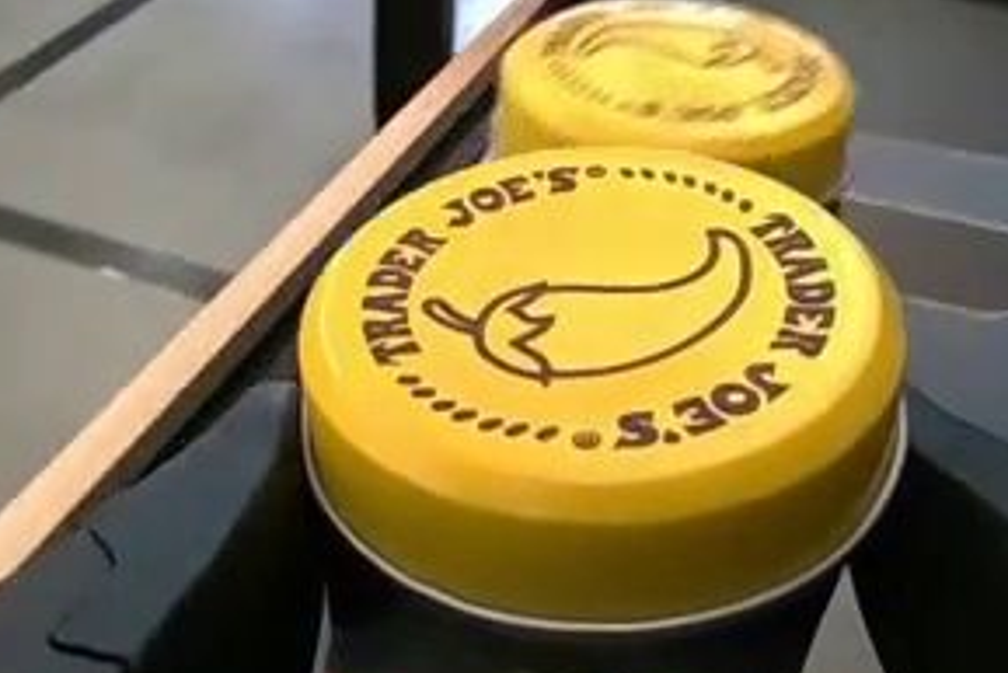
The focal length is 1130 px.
**Question:** Is the cap at 608,333 small enough across to fit a 8 cm opening?
Options: No | Yes
**Answer:** Yes

**Question:** Is the cap at 608,333 farther from the camera than the yellow-capped jar at 653,71, or is it the other way around?
Options: the yellow-capped jar | the cap
**Answer:** the yellow-capped jar

